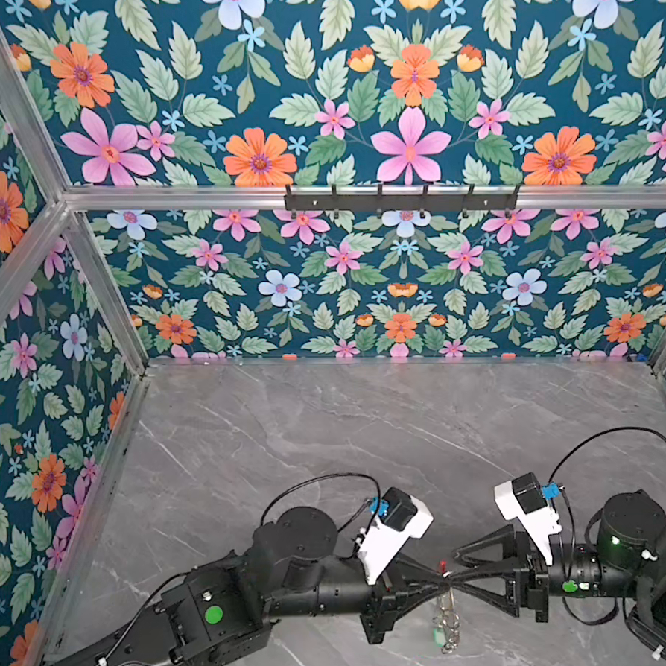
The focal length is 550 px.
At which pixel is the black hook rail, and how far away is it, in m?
(425, 201), 0.933 m
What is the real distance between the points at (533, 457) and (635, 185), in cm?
52.3
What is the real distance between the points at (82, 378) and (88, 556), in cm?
34.0
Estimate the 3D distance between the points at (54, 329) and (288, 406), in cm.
44.9
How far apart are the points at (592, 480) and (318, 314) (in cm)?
65.1
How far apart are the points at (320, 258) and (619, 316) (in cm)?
65.2
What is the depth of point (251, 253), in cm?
105.9
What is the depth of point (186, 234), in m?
1.021
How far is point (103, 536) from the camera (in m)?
0.970
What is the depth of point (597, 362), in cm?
125.5
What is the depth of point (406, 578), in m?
0.560
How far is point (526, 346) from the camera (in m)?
1.245
